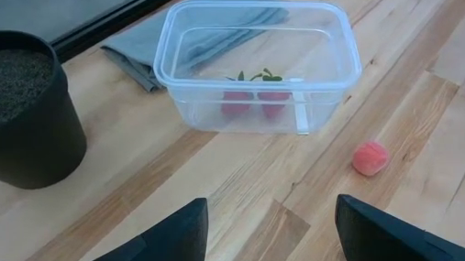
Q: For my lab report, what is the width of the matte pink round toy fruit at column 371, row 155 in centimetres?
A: Around 3.2 centimeters
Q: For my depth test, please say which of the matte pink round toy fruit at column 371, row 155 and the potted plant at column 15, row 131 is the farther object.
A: The matte pink round toy fruit
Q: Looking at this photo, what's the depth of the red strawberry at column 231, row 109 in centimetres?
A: Around 26.9 centimeters
